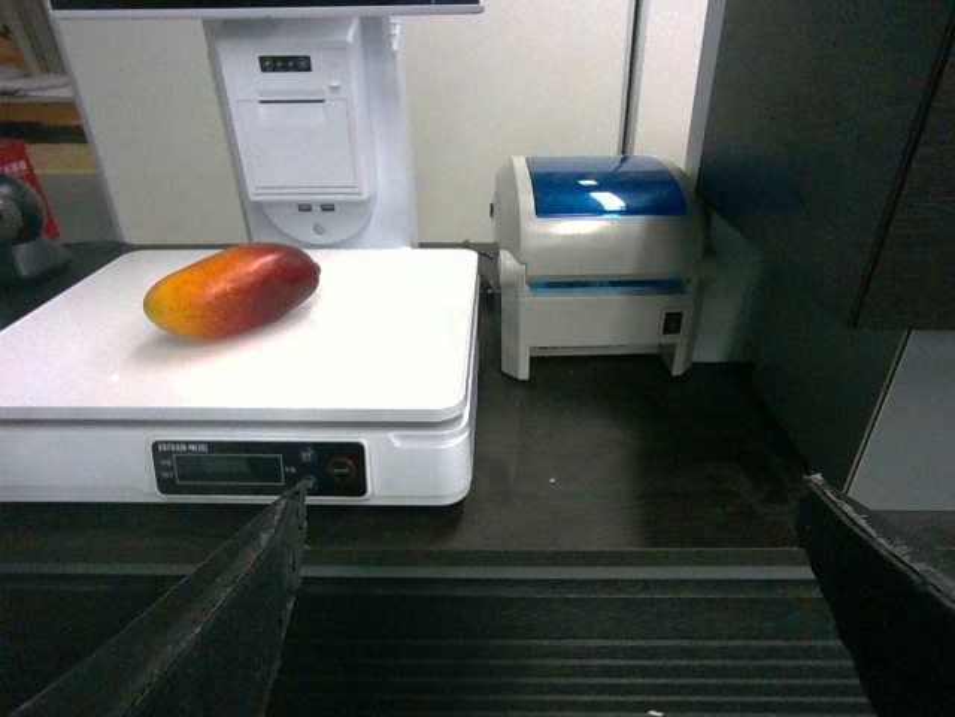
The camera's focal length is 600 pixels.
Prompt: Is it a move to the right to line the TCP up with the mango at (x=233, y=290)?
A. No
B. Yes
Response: A.

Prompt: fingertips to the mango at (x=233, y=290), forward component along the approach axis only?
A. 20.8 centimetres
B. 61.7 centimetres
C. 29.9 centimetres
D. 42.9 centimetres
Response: C.

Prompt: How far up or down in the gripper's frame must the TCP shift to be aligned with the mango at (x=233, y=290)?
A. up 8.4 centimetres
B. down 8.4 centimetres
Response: B.

